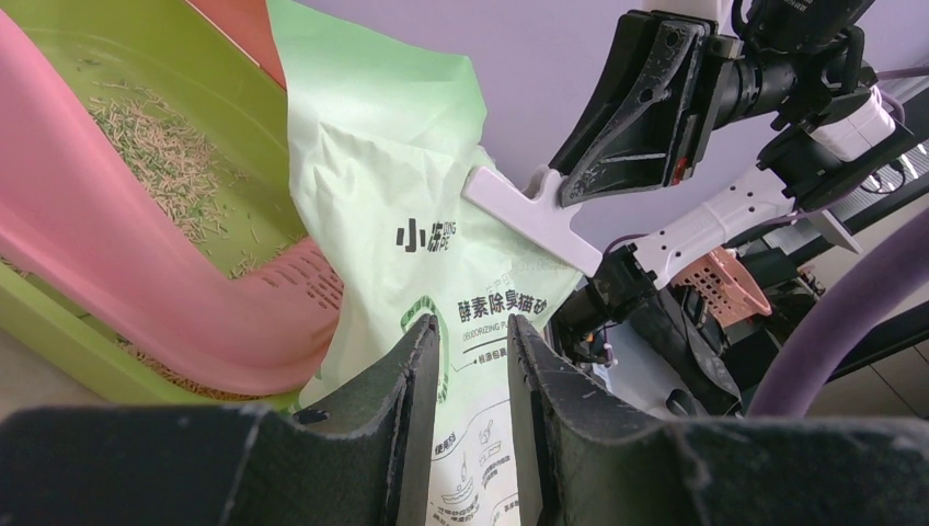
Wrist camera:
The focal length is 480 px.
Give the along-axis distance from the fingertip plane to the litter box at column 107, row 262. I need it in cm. roughly 4.9 cm
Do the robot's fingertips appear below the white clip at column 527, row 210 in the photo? yes
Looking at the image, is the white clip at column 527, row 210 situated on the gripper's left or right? right
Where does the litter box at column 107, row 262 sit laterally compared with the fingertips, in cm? left by 15.8 cm
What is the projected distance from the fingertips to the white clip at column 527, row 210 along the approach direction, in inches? roughly 4.8 in
